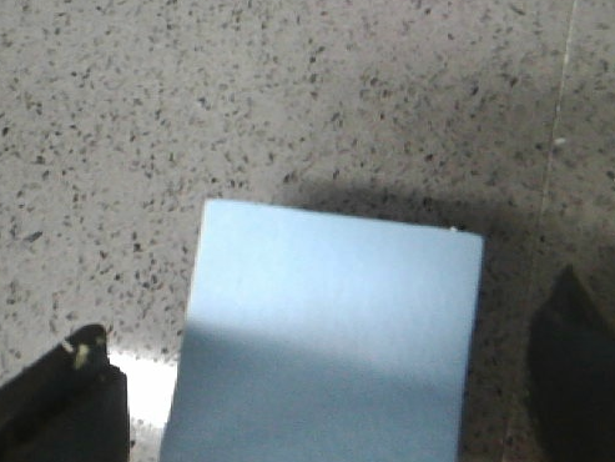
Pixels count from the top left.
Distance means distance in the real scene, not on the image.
direct distance the spot at pixel column 545, row 246–the spot at pixel column 549, row 176: 2.1 cm
the spot at pixel column 85, row 90 observed depth: 20.2 cm
the spot at pixel column 198, row 166 camera depth: 19.5 cm
depth at the spot at pixel column 361, row 19: 19.3 cm
lens-to-spot at pixel column 549, row 176 distance: 18.1 cm
camera-to-spot at pixel column 545, row 246 distance: 18.0 cm
est. distance the spot at pixel column 361, row 19 to the spot at pixel column 198, row 166: 7.0 cm
the spot at pixel column 482, row 295 observed depth: 18.0 cm
